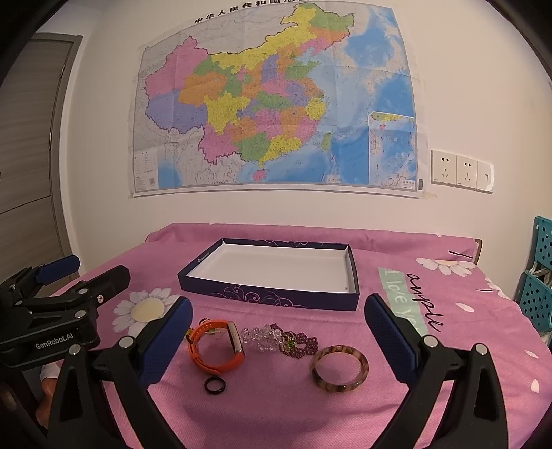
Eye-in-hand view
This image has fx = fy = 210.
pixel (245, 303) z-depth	32 cm
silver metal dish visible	No
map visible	Yes
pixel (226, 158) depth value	54 cm
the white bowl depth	Not in frame
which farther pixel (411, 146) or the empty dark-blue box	Pixel (411, 146)
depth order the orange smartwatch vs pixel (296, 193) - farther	Pixel (296, 193)
